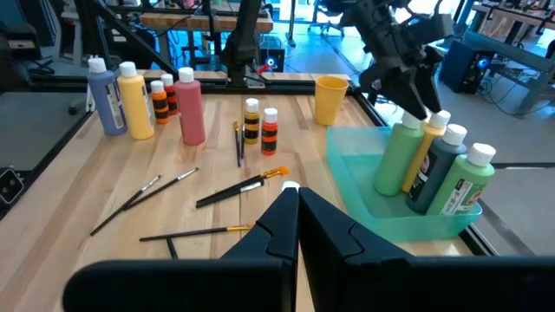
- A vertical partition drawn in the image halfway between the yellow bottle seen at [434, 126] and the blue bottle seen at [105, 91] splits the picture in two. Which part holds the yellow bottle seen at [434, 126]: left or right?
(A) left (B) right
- B
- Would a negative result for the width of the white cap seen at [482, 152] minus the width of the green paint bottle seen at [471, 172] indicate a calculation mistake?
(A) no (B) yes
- A
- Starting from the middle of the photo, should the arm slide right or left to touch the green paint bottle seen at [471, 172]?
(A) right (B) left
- A
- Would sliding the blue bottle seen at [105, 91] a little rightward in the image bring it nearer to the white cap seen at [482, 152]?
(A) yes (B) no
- A
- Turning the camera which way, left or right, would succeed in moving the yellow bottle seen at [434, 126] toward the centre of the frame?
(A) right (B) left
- A
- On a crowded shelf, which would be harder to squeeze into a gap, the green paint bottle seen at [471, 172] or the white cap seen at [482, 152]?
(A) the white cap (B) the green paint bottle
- B
